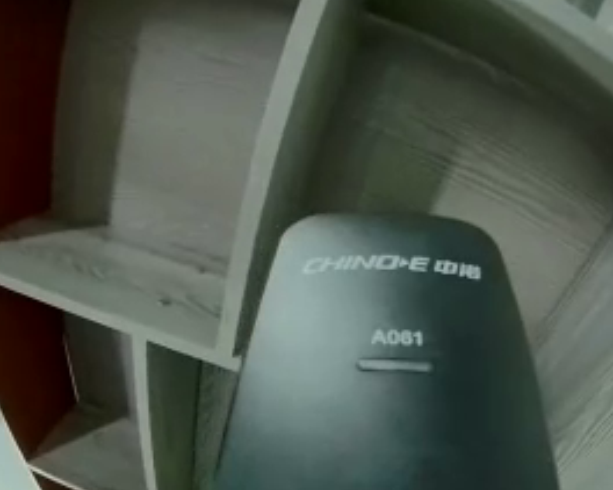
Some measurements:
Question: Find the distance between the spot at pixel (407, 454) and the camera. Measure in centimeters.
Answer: 7.2 cm.

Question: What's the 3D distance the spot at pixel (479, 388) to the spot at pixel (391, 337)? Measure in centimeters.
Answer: 2.9 cm.

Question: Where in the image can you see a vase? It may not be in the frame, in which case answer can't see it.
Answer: can't see it

